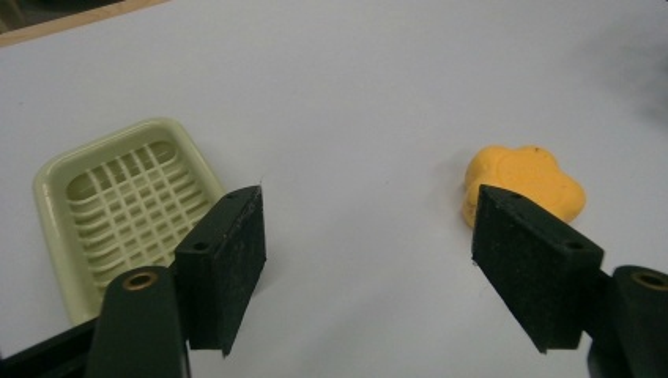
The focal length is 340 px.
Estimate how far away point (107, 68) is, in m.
0.293
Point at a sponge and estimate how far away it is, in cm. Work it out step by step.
Pixel: (523, 183)
Endpoints: (464, 187), (577, 181)
Size in pixels = sqrt((577 - 464)^2 + (187 - 181)^2) = 113 px
Real size: about 6.2 cm
Distance = focal length * real size / size in pixels = 340 * 6.2 / 113 = 18.7 cm
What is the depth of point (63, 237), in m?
0.170
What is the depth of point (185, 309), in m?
0.068
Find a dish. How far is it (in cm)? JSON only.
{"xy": [125, 205], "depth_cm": 19.7}
